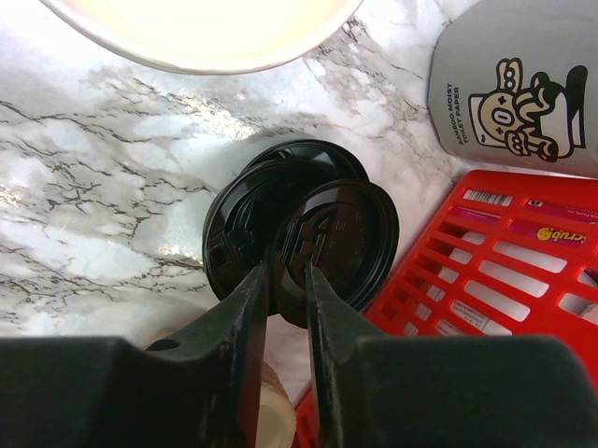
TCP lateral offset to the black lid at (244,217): 23 millimetres left.
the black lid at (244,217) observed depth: 187 millimetres.
